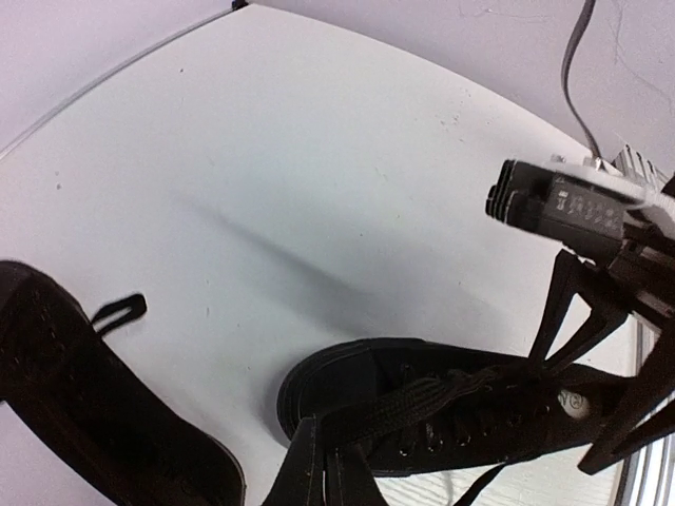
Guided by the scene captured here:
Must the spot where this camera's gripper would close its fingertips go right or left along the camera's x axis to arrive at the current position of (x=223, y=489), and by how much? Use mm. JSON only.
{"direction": "left", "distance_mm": 52}

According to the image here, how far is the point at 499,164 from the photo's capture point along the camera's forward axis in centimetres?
37.1

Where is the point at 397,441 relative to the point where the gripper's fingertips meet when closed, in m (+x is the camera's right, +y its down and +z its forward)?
(0.036, 0.050, 0.074)

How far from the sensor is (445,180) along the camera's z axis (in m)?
0.34

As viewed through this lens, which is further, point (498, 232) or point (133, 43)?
point (133, 43)

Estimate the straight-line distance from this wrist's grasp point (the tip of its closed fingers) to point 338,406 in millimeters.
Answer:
88

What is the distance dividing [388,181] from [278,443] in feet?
0.79

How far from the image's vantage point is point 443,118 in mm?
402

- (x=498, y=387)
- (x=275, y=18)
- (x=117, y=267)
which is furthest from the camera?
(x=275, y=18)

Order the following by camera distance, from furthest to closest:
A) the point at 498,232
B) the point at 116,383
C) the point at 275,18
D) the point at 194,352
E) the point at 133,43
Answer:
the point at 275,18 → the point at 133,43 → the point at 498,232 → the point at 194,352 → the point at 116,383

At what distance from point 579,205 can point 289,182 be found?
0.805 ft

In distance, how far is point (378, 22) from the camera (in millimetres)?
505

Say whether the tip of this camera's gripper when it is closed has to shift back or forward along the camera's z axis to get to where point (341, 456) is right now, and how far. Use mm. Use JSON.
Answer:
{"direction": "back", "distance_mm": 24}

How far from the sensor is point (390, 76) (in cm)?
43.9

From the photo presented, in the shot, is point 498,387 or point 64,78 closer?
point 498,387

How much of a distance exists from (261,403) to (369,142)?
266 millimetres

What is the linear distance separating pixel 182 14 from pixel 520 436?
0.69 metres

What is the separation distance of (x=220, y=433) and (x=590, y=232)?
0.22m

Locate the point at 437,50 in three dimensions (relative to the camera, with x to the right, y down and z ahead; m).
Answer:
(0.172, -0.310, 0.492)

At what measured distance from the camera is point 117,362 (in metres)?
0.17

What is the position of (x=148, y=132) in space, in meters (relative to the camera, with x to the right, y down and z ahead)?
(-0.186, -0.118, 0.327)

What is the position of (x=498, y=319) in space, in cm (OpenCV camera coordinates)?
(13.8, 5.9, 26.5)

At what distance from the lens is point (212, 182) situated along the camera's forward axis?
301mm

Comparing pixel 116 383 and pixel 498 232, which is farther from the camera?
pixel 498 232

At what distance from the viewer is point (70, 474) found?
0.16 metres

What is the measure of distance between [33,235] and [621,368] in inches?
22.00

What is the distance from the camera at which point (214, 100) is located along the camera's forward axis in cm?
36.5
